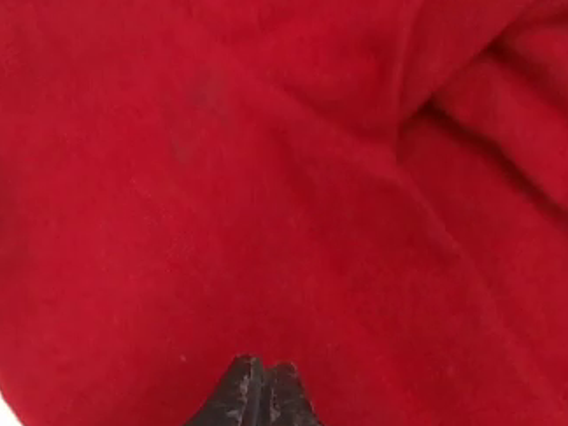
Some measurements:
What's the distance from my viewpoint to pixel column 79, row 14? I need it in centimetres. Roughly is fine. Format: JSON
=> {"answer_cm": 18}
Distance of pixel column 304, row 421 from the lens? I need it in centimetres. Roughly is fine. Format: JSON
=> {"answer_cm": 10}
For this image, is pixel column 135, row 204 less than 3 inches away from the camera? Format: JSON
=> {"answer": false}
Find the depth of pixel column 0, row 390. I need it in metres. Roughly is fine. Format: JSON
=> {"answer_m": 0.17}
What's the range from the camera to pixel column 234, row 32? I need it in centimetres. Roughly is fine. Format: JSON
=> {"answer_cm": 18}
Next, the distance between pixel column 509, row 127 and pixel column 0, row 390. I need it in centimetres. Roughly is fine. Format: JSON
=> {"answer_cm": 14}
